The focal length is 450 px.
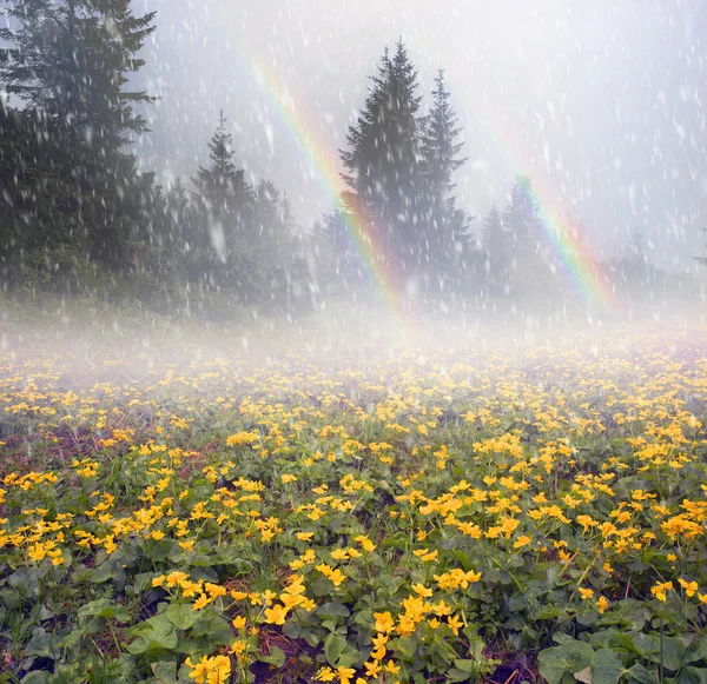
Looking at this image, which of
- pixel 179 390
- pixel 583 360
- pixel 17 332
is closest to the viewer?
pixel 179 390

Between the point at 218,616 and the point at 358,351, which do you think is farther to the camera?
the point at 358,351

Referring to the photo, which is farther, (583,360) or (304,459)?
(583,360)

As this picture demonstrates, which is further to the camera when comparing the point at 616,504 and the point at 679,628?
the point at 616,504

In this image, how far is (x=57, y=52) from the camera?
15898 millimetres

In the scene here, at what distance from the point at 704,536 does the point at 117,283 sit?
1590 centimetres

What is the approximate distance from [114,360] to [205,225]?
18932 millimetres

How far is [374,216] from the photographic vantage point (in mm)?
26016

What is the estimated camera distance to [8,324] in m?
11.7

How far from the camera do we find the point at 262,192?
4888 centimetres

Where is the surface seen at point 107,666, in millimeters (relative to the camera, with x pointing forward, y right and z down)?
(2098, -1138, 1506)

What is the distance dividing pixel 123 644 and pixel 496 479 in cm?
289

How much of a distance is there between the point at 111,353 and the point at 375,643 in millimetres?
11288

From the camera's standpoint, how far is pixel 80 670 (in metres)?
2.09

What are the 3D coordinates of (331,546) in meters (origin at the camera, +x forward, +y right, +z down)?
(3.12, -0.15, 1.41)

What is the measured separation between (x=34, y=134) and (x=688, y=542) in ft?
57.5

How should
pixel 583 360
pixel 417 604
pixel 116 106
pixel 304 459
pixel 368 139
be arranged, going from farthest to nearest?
pixel 368 139 > pixel 116 106 > pixel 583 360 > pixel 304 459 > pixel 417 604

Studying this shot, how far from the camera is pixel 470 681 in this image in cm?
206

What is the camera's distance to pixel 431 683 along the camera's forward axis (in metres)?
2.16

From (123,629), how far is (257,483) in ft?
4.04

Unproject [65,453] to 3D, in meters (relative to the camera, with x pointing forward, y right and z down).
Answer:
(4.80, -3.05, 1.19)

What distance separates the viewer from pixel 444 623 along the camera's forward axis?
2.29m

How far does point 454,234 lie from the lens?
27266 mm
